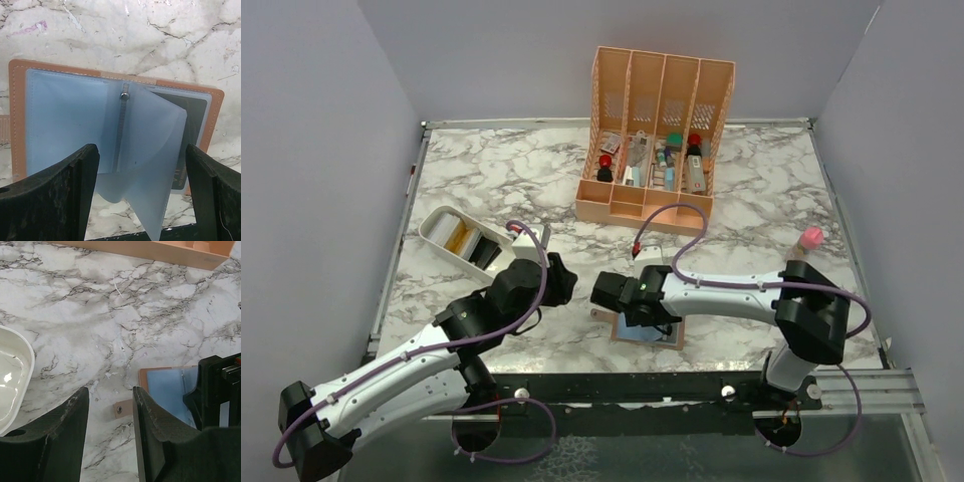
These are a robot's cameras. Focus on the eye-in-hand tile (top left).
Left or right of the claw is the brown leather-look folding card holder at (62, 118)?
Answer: Left.
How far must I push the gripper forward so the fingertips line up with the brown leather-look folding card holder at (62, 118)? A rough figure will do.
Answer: 0.02 meters.
